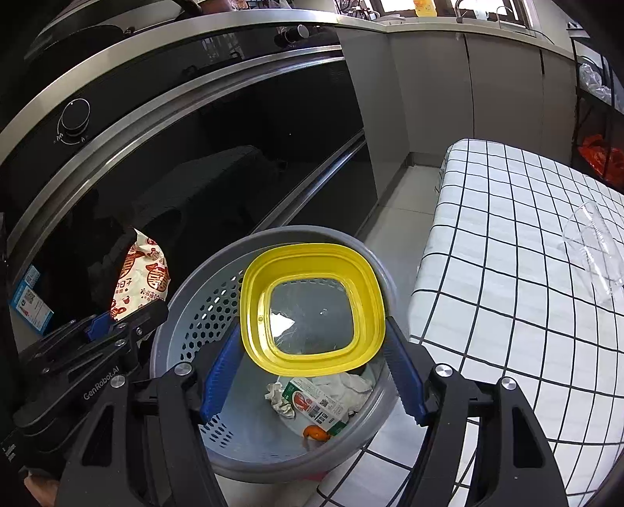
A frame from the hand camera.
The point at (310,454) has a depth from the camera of 11.9 cm.
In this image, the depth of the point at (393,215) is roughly 93.3 cm.
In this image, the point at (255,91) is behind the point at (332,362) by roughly 22.9 cm.
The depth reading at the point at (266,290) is 12.6 cm.
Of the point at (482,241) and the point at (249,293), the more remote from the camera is the point at (482,241).
